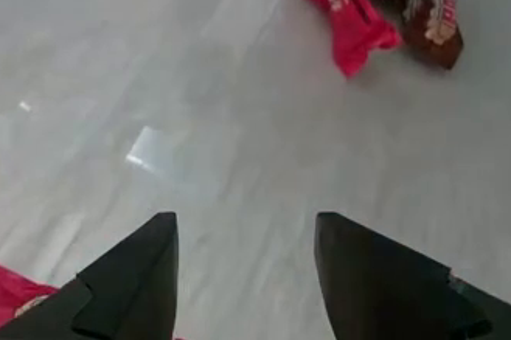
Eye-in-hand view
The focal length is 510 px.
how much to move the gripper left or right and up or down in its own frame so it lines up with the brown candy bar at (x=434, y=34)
right: 12.5 cm, up: 2.2 cm
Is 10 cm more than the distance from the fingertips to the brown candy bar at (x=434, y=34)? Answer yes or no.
no
